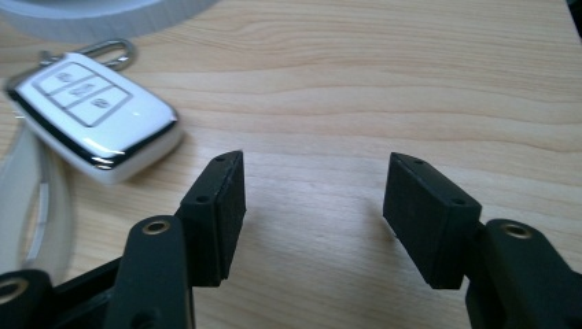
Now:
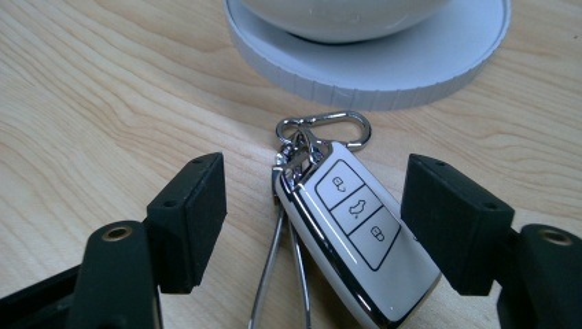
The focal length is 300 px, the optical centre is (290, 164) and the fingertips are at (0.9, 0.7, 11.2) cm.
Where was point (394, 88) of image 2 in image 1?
[138, 5]
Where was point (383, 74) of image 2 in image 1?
out of view
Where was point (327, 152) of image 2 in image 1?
[59, 59]
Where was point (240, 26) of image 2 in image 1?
out of view
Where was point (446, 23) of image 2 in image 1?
out of view
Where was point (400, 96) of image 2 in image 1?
[152, 13]
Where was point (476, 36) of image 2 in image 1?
out of view
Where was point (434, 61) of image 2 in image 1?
out of view
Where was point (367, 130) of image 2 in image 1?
[131, 50]
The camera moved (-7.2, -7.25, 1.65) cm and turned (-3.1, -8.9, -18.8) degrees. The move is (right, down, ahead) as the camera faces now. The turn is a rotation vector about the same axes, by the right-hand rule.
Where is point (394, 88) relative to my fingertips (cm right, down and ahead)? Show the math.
In image 1: (138, 5)
Lens distortion: small
Corrected for the turn = (138, 5) rotated by (3.1, 8.9, 18.8) degrees = (247, -40)
Disparity in x = 247 - 394 = -147 px
Pixels from centre = 247 - 290 = -43 px
Depth = (focal length × move right - pixels from centre × move ahead) / disparity = (300 × (-7.2) - (-43) × 1.65) / (-147) = (-2160 - (-70.95)) / (-147) = -2089.05 / (-147) = 14.2 cm
Right of the camera = (x - centre x) × depth / focal length = (394 - 290) × 14.2 / 300 = 4.9 cm
Down from the camera = (y - centre y) × depth / focal length = (88 - 164) × 14.2 / 300 = -3.6 cm
From the fingertips = (right, down, depth) - fingertips = (4.9, -3.6, 14.2) - (0.9, 0.7, 11.2) = (4.0, -4.3, 3.0) cm
Would closing now pinch that exact spot? no
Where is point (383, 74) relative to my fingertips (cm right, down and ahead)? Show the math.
In image 1: out of view, so can't triangulate
Estimated depth ≈ 14.7 cm
Right of the camera = (x - centre x) × depth / focal length = (383 - 290) × 14.7 / 300 = 4.6 cm
Down from the camera = (y - centre y) × depth / focal length = (74 - 164) × 14.7 / 300 = -4.4 cm
From the fingertips = (right, down, depth) - fingertips = (4.6, -4.4, 14.7) - (0.9, 0.7, 11.2) = (3.7, -5.1, 3.5) cm
Would closing now pinch that exact spot? no
